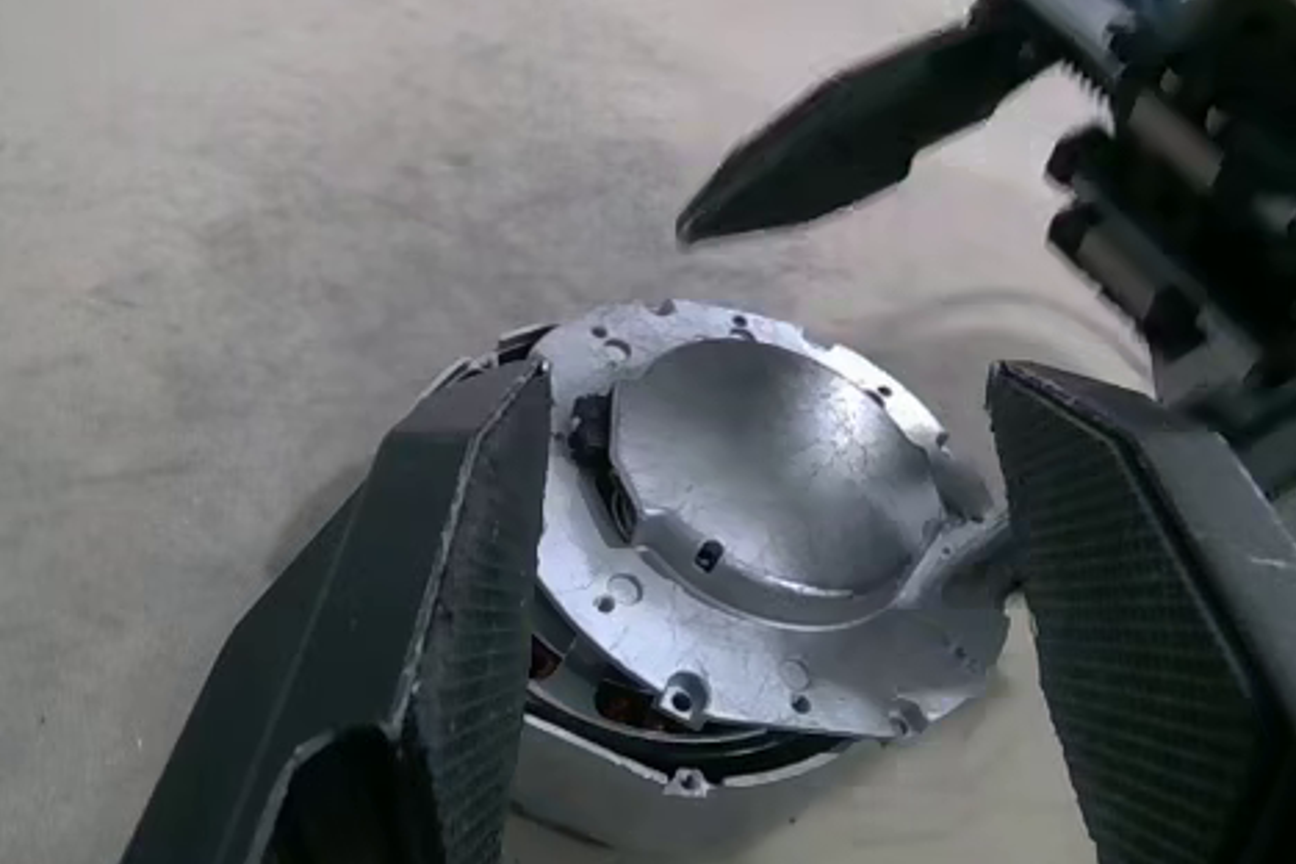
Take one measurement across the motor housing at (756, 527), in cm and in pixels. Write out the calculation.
Actual span: about 8.3 cm
Opposite edges: (749, 313), (768, 823)
Span in the image = sqrt((768 - 749)^2 + (823 - 313)^2) = 510 px
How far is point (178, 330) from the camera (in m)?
0.206
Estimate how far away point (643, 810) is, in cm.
14.4
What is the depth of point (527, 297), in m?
0.241
